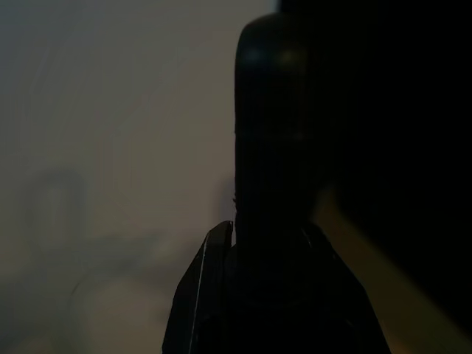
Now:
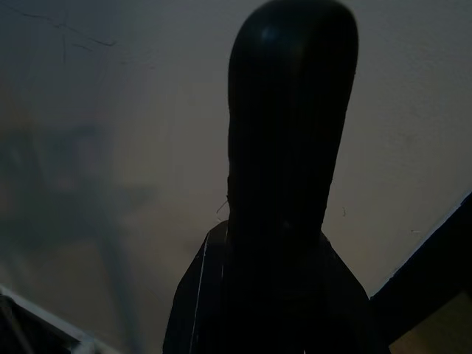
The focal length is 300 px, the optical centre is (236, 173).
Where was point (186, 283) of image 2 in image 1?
on the gripper
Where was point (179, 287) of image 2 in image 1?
on the gripper
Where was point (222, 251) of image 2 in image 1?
on the gripper
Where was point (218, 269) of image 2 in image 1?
on the gripper
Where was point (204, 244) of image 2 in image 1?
on the gripper
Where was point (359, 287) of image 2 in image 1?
on the gripper
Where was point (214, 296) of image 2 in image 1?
on the gripper
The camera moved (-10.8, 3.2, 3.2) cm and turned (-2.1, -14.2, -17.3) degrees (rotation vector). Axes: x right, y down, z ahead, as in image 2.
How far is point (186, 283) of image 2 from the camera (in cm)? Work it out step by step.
Match in image 1: it moves with the camera, so can't triangulate
Estimated depth ≈ 7.3 cm
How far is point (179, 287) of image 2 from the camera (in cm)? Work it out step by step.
Match in image 1: it moves with the camera, so can't triangulate
Estimated depth ≈ 7.4 cm
